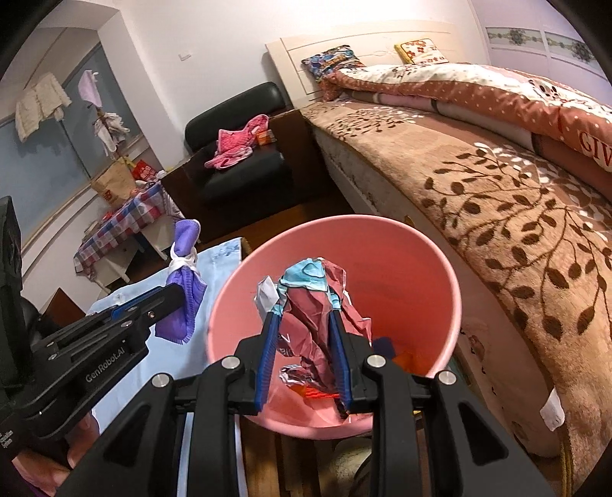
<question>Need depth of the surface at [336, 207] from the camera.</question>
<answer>Roughly 122.9 centimeters from the viewpoint.</answer>
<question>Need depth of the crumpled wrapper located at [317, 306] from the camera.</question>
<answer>Roughly 12.1 centimeters from the viewpoint.</answer>
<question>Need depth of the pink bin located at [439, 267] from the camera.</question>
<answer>Roughly 17.5 centimeters from the viewpoint.</answer>
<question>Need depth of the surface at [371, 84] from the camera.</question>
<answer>Roughly 75.1 centimeters from the viewpoint.</answer>
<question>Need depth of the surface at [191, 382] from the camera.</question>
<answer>Roughly 6.8 centimeters from the viewpoint.</answer>
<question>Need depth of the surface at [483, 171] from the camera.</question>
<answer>Roughly 25.1 centimeters from the viewpoint.</answer>
